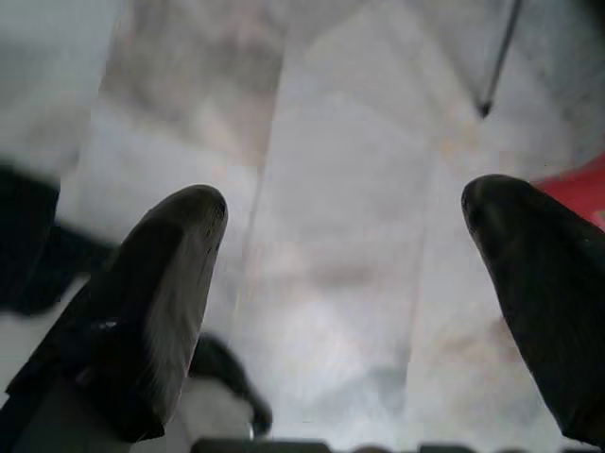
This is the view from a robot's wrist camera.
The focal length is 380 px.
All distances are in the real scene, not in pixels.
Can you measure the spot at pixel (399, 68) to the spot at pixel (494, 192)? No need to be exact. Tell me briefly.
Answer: It comes to 80 cm.
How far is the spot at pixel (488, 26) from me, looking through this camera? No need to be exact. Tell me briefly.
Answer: That's 84 cm.
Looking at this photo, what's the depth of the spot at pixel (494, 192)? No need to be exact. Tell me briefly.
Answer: It's about 9 cm away.
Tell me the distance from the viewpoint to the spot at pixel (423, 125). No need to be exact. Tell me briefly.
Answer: The spot at pixel (423, 125) sits about 78 cm away.
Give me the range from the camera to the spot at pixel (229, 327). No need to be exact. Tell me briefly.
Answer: Its depth is about 62 cm.
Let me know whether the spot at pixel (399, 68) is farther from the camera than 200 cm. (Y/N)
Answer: N
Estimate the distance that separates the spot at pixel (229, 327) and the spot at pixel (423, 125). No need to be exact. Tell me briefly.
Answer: approx 55 cm
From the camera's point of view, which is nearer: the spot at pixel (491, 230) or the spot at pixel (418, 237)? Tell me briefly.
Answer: Going with the spot at pixel (491, 230).
